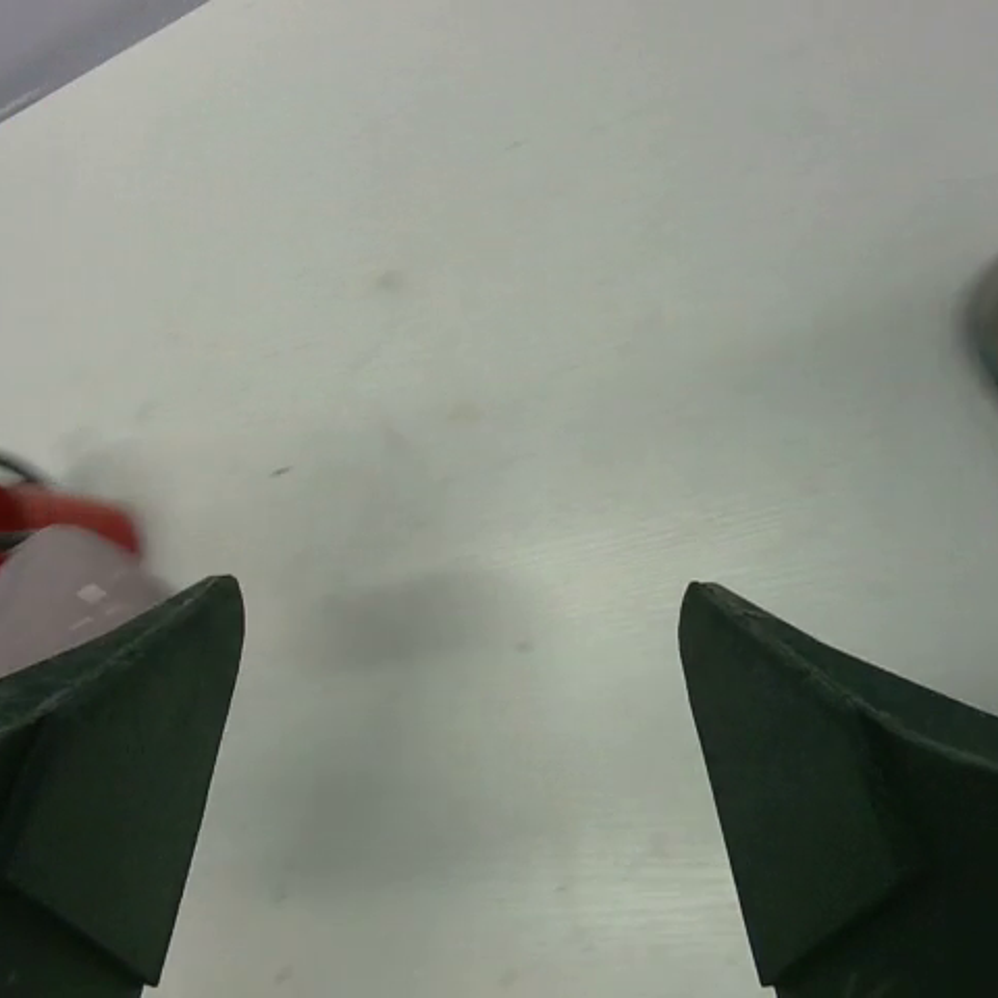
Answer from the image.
The gripper must shift which way to line up with the red mug, left or right?
A: right
B: left
B
Quick check: fingertips to the red mug, along the approach axis, how far?
A: 39.1 centimeters
B: 21.2 centimeters
C: 72.2 centimeters
B
